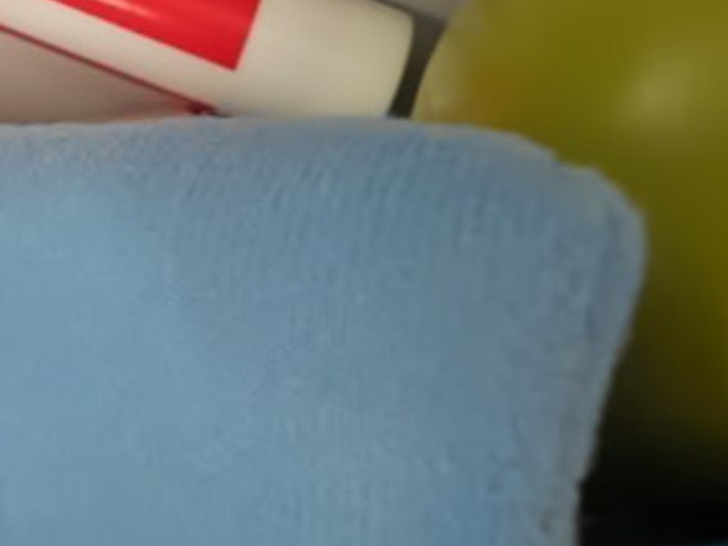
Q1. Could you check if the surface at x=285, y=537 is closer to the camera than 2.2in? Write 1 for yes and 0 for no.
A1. 0

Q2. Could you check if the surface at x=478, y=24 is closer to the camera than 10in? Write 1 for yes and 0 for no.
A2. 1

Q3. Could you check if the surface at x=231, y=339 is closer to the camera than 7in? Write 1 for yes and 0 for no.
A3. 1

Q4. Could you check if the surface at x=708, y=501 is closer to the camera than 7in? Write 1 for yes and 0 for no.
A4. 1

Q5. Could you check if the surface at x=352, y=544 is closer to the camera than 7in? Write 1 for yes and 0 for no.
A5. 1

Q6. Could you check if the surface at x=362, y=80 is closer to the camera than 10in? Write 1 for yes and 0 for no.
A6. 1

